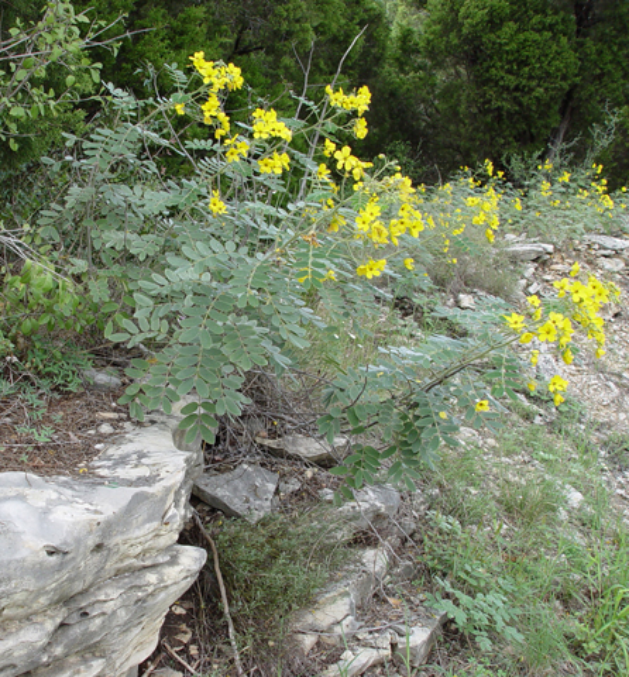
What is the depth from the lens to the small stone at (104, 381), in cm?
213.7
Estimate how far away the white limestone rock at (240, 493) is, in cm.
215.6
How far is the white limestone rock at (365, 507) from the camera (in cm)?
233.2
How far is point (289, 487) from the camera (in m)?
2.37
